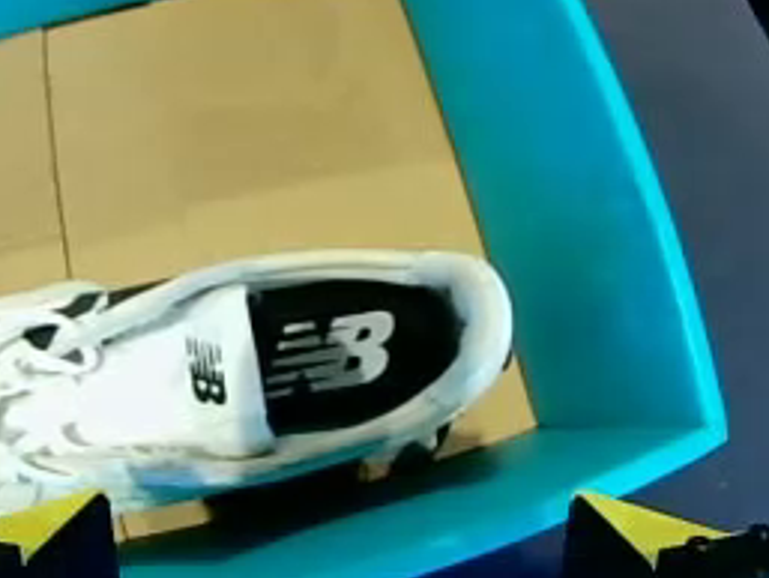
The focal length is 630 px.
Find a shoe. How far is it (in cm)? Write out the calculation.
Position in the image: (249, 372)
Endpoints: (164, 282), (186, 499)
Span in pixels = √((186 - 164)² + (499 - 282)²) = 218 px
True span ≈ 7.0 cm
Distance from the camera = focal length × true span / span in pixels = 630 × 7.0 / 218 = 20.2 cm
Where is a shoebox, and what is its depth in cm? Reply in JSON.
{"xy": [423, 91], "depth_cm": 34.0}
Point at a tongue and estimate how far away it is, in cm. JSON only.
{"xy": [175, 387], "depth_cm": 19.0}
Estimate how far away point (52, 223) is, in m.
0.297
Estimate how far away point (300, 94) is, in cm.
33.0
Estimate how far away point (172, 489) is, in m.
0.189
